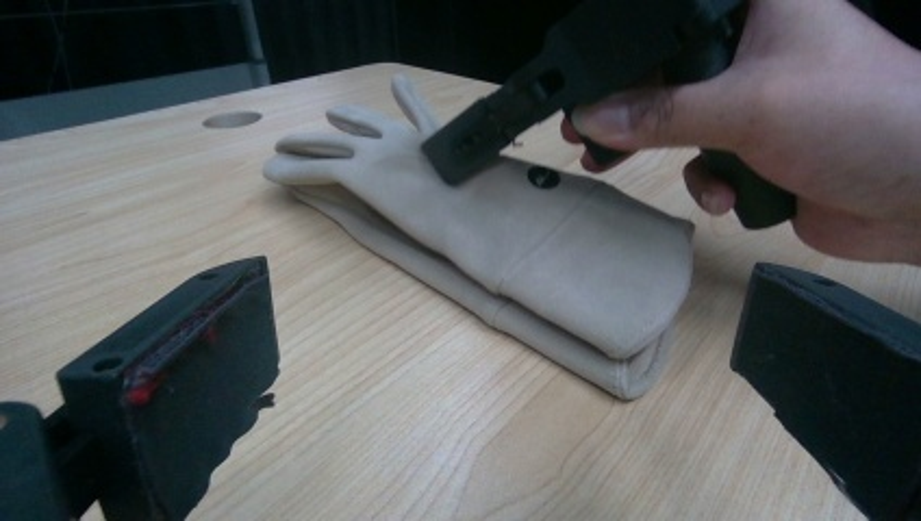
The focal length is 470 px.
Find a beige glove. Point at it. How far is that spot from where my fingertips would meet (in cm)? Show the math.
Where the fingertips would meet: pixel (503, 287), depth ≈ 11.2 cm
Beige glove: pixel (561, 259), depth ≈ 18.1 cm
Forward = object depth - fingertip depth = 18.1 - 11.2 = 6.9 cm
Right of the fingertips ≈ 2.9 cm
Down from the fingertips ≈ -0.7 cm
Distance = √(forward² + right² + down²) = √(6.9² + 2.9² + (-0.7)²) = 7.5 cm
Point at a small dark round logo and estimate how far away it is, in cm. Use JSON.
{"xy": [541, 176], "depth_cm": 20.3}
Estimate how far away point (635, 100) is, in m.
0.15
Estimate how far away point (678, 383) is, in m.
0.17
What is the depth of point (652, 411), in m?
0.16
